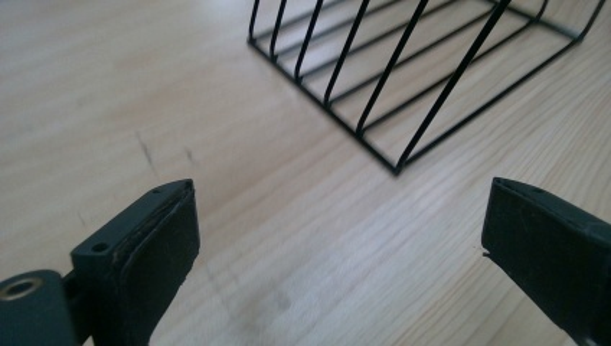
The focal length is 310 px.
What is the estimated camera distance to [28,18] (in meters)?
0.28

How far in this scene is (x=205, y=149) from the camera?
18.8 cm

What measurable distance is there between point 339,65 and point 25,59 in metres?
0.25

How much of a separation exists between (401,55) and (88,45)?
9.86 inches

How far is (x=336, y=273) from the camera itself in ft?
0.47

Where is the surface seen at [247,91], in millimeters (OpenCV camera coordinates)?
(-40, -56, 215)

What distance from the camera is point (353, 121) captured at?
0.19 metres

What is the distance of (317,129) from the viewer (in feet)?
0.64

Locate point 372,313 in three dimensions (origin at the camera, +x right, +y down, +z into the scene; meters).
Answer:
(0.029, 0.060, 0.134)

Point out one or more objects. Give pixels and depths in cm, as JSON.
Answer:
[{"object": "rack", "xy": [402, 71], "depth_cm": 22.1}]

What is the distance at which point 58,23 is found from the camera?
0.28 metres

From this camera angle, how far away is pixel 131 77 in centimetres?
22.9

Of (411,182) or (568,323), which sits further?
(411,182)

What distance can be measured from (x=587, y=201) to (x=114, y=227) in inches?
8.08

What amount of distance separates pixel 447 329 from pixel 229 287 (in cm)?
9.6

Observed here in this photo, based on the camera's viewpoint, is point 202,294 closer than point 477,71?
Yes

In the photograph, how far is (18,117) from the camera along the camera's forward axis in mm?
210

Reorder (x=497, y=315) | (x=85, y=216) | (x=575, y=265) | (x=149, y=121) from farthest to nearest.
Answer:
(x=149, y=121)
(x=85, y=216)
(x=497, y=315)
(x=575, y=265)
